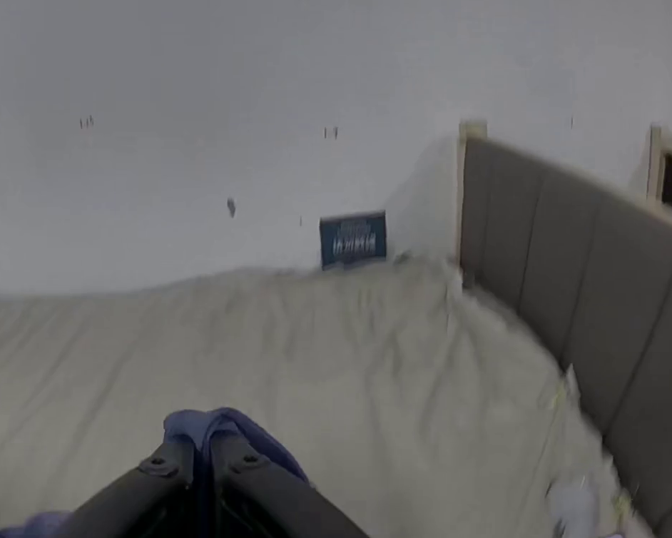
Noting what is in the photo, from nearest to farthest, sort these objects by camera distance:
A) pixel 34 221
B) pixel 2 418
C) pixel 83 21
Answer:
pixel 2 418 → pixel 83 21 → pixel 34 221

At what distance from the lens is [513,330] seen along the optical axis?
0.68 metres

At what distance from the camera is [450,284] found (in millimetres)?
863

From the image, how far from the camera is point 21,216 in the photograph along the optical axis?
890 mm

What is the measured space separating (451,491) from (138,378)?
540 millimetres

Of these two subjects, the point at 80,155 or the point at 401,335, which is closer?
the point at 401,335

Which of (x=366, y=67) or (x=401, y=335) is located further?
(x=366, y=67)

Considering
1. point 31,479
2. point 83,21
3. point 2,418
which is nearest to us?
point 31,479

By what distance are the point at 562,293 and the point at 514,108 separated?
2.069ft

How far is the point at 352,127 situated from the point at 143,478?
98.0 cm

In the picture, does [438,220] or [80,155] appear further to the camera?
[438,220]

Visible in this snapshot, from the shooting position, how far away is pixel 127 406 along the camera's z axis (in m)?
0.58

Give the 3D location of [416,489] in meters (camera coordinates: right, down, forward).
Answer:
(0.115, 0.266, 0.459)

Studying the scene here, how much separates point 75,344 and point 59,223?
407mm

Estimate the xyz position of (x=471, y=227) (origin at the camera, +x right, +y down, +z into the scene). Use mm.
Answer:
(317, -90, 919)

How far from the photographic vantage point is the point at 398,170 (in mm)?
1032

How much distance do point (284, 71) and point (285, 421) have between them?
758 mm

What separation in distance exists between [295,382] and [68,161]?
2.644 ft

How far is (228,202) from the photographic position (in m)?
0.99

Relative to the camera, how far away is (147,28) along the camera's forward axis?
777 millimetres

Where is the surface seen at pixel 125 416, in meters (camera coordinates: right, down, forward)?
(-0.322, 0.242, 0.556)

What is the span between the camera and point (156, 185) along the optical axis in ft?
3.08

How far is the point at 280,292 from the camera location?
0.93 metres
